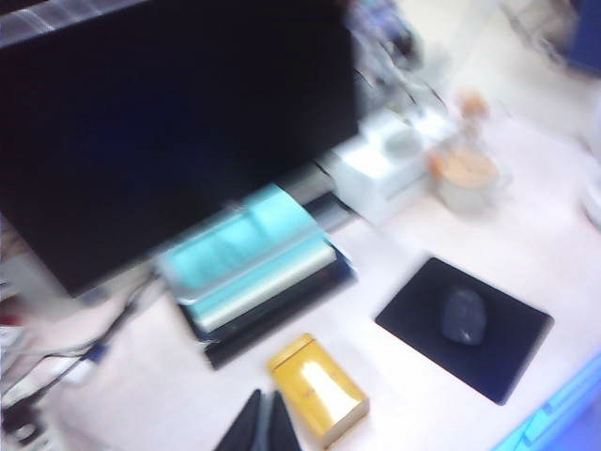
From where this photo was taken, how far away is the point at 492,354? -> 64.7 centimetres.
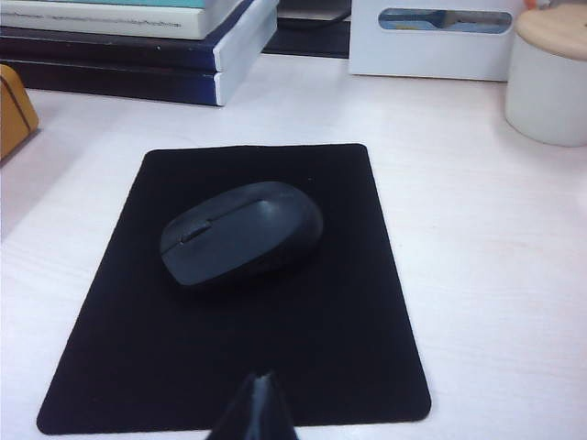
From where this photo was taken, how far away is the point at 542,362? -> 20.9 centimetres.
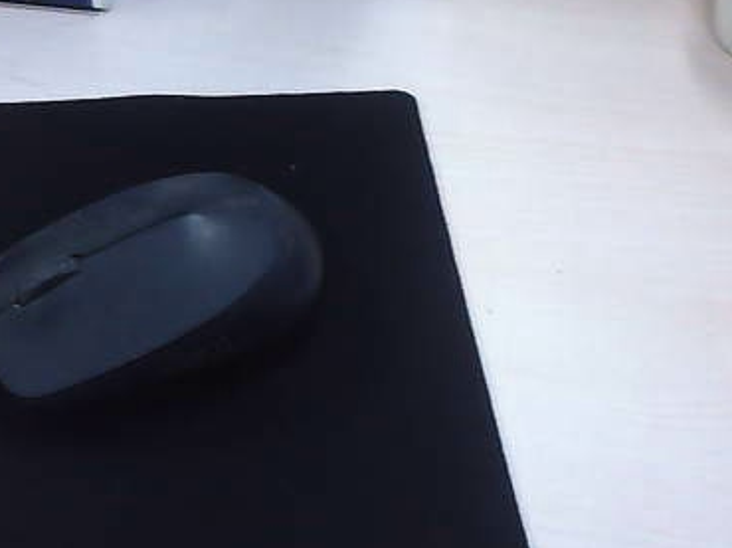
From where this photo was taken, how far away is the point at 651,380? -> 25.8 centimetres.
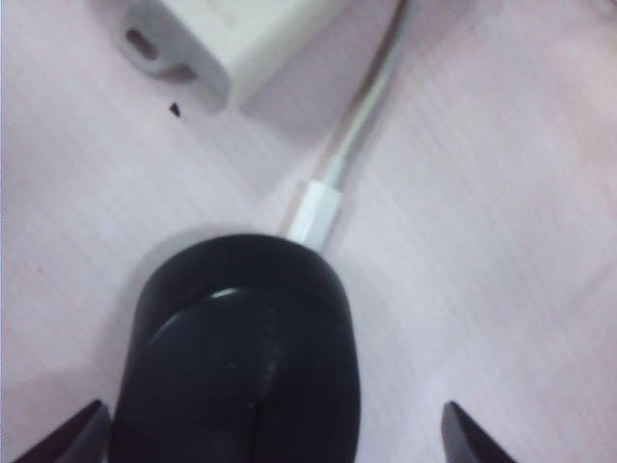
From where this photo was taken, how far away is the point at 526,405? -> 15.9 centimetres.
